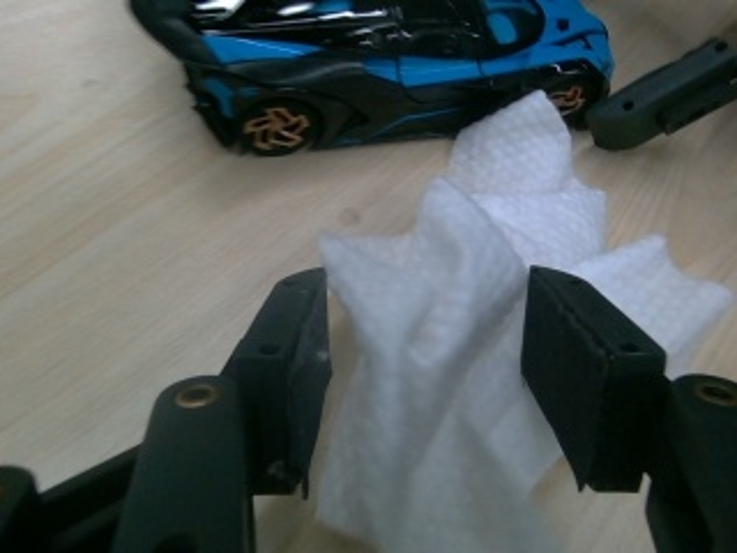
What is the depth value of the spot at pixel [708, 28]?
Looking through the camera, the spot at pixel [708, 28] is about 21.8 centimeters away.

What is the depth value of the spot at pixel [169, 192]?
Looking through the camera, the spot at pixel [169, 192] is about 13.4 centimeters away.

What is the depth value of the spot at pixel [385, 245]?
Looking through the camera, the spot at pixel [385, 245] is about 11.5 centimeters away.

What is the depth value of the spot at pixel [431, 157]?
Looking through the camera, the spot at pixel [431, 157] is about 15.5 centimeters away.

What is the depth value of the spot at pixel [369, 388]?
Looking through the camera, the spot at pixel [369, 388] is about 9.7 centimeters away.

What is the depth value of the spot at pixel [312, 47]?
Looking through the camera, the spot at pixel [312, 47] is about 12.9 centimeters away.

